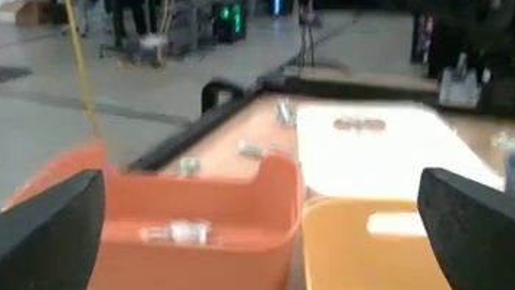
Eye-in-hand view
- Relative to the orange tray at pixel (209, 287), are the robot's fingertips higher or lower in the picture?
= higher
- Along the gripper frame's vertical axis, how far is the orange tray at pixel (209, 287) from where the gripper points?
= down by 14.6 cm
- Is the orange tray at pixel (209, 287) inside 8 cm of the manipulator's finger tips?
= no
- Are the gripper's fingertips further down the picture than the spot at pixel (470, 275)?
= no
